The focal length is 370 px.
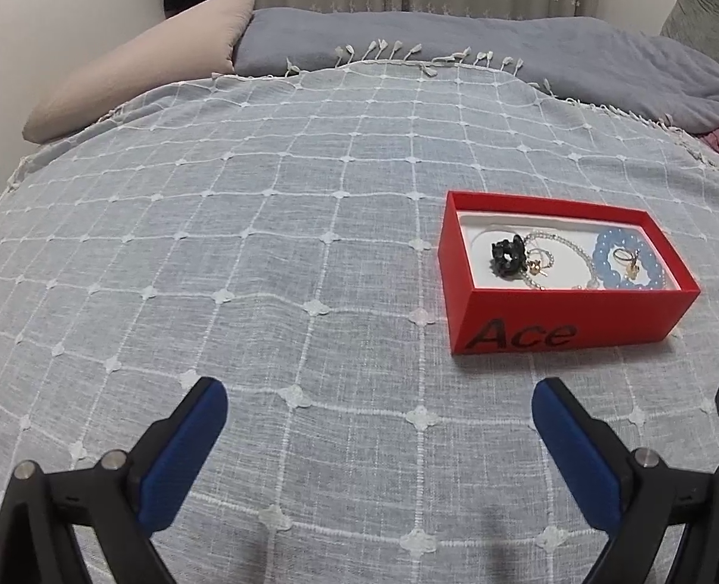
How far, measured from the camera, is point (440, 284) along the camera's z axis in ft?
0.841

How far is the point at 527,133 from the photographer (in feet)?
1.477

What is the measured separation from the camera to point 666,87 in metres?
0.613

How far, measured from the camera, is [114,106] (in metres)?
0.580

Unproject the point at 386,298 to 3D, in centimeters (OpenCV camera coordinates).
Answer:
(1.8, 0.4, 25.0)

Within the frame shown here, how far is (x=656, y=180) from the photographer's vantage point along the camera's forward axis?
35.5cm

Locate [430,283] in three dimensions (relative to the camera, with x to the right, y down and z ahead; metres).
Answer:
(0.050, -0.006, 0.257)

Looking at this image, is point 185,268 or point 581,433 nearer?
point 581,433

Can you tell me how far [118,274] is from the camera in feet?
0.917

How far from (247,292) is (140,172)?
0.979ft

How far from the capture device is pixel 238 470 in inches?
6.78

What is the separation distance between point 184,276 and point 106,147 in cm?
41.5

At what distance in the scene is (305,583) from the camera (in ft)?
0.436

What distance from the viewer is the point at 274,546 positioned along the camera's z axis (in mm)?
146

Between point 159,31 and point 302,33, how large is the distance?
0.374 m

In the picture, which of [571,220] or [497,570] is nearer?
[497,570]

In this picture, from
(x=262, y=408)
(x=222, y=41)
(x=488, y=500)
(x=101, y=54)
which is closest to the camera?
(x=488, y=500)

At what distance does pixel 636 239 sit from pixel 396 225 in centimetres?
20.1

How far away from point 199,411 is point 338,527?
10.7cm

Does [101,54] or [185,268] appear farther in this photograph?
[101,54]

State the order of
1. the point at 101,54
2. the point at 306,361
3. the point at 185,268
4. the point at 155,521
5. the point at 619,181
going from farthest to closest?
the point at 101,54
the point at 619,181
the point at 185,268
the point at 306,361
the point at 155,521

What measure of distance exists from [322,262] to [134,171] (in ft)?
1.105

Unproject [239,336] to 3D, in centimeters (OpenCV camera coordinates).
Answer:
(-7.9, 3.0, 23.3)
